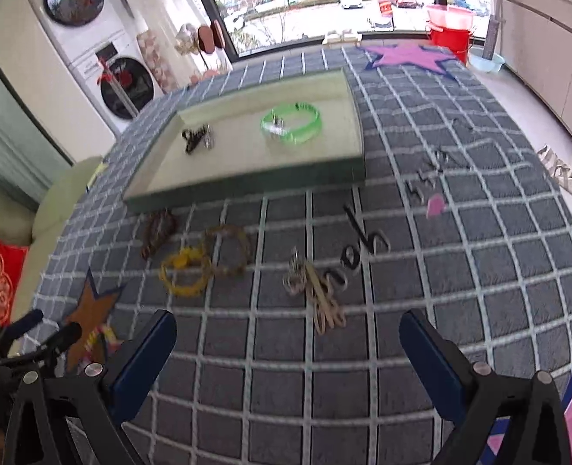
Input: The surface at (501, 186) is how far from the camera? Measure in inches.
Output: The z-distance from the camera to the surface at (501, 186) is 7.4 inches.
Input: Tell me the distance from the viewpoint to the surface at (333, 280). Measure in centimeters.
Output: Along the camera's viewing axis, the surface at (333, 280) is 19.2 centimeters out.
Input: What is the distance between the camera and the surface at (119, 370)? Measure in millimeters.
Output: The range from the camera to the surface at (119, 370) is 62 millimeters.
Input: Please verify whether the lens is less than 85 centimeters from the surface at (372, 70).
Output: yes
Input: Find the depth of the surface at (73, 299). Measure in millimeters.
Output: Looking through the camera, the surface at (73, 299) is about 264 millimeters away.
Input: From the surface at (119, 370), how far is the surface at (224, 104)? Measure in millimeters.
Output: The distance separating the surface at (119, 370) and the surface at (224, 104) is roughly 405 millimeters.
